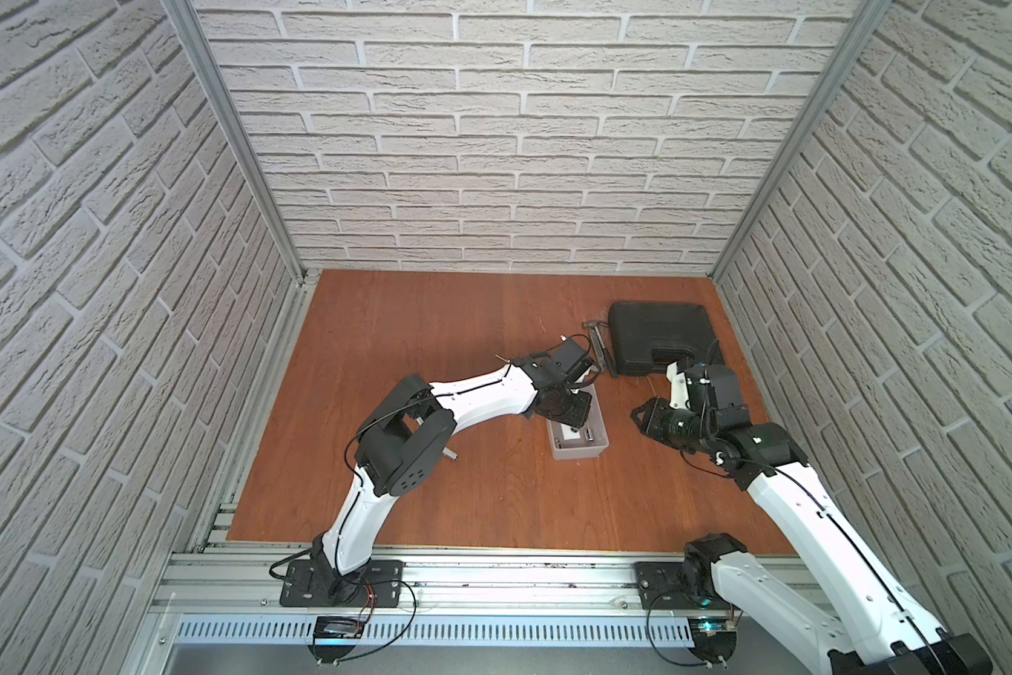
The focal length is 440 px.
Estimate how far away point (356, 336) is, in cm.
109.3
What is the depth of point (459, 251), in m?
1.22
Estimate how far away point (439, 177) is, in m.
1.04
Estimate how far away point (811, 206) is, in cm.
91.1
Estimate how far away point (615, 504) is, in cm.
84.6
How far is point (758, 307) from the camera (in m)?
1.09
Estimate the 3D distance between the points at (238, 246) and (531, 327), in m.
0.71
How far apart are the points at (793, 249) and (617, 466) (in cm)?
61.7
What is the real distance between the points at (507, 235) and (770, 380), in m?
0.73
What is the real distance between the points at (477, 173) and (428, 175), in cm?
11.7
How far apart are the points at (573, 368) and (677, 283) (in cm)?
64.6
